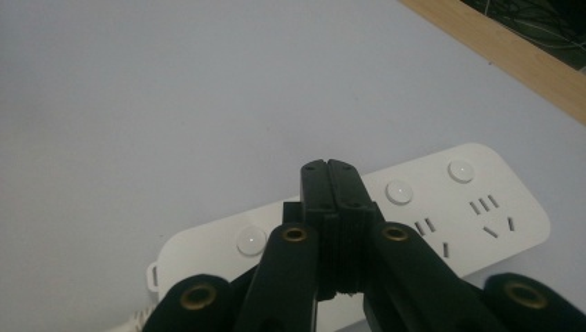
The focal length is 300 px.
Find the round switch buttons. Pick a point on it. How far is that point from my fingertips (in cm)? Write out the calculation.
Where the fingertips would meet: pixel (316, 183), depth ≈ 11.2 cm
Round switch buttons: pixel (398, 191), depth ≈ 16.5 cm
Forward = object depth - fingertip depth = 16.5 - 11.2 = 5.3 cm
Right of the fingertips ≈ 4.9 cm
Down from the fingertips ≈ 0.8 cm
Straight-line distance = √(forward² + right² + down²) = √(5.3² + 4.9² + 0.8²) = 7.3 cm
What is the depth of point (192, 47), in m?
0.27
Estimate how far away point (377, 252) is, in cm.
6.5
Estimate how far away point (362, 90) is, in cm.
25.0
